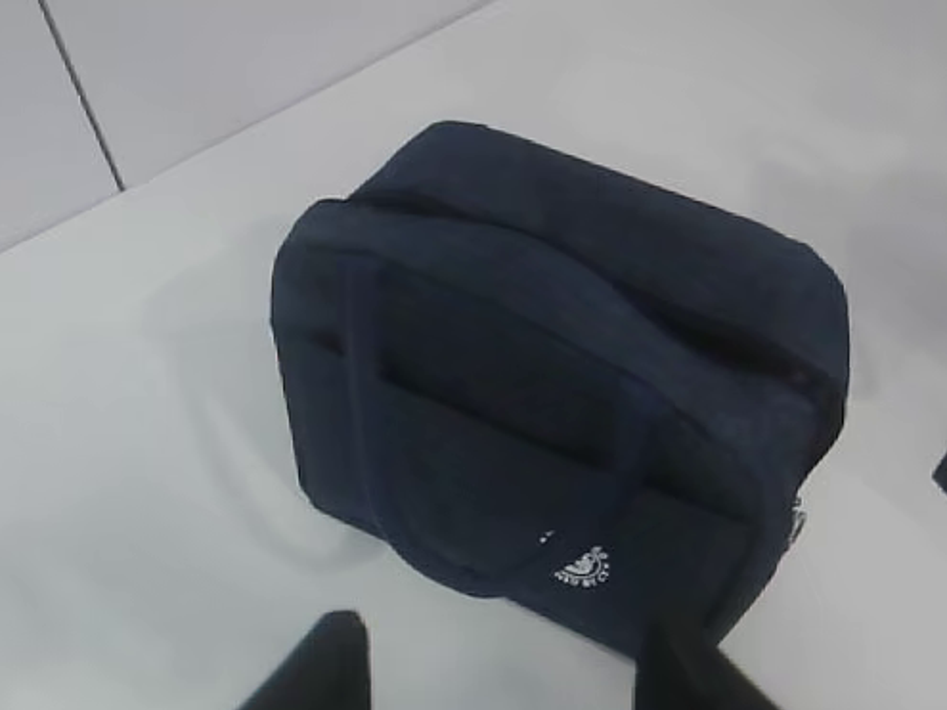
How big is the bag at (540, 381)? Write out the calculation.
Actual span ~ 22.8 cm
Edges: (274, 281), (800, 480)
Span in the image = sqrt((800 - 274)**2 + (480 - 281)**2) = 562 px
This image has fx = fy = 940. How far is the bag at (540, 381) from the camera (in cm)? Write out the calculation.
Distance = focal length * actual span / span in the image = 940 * 22.8 / 562 = 38.1 cm
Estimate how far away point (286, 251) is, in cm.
39.0
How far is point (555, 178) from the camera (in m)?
0.404
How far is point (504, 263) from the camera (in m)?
0.358
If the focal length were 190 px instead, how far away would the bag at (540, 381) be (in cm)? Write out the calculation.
Distance = focal length * actual span / span in the image = 190 * 22.8 / 562 = 7.7 cm
